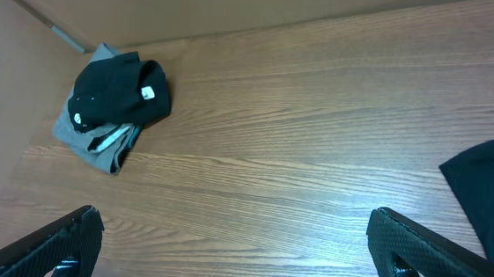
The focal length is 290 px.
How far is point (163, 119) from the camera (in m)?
0.744
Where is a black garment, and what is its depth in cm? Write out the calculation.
Pixel: (106, 101)
Edges: (73, 96), (166, 85)
Size in pixels = sqrt((166 - 73)^2 + (96 - 85)^2) = 94 px
True size: about 23.6 cm
Distance = focal length * true size / size in pixels = 290 * 23.6 / 94 = 72.8 cm
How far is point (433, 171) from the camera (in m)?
0.459
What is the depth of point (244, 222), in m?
0.533
